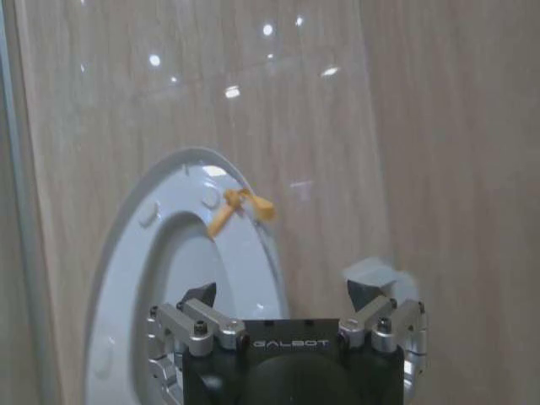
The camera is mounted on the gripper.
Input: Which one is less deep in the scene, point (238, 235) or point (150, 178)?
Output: point (238, 235)
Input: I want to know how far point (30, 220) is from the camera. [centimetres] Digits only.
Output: 86.6
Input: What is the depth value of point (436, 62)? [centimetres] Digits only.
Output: 46.6
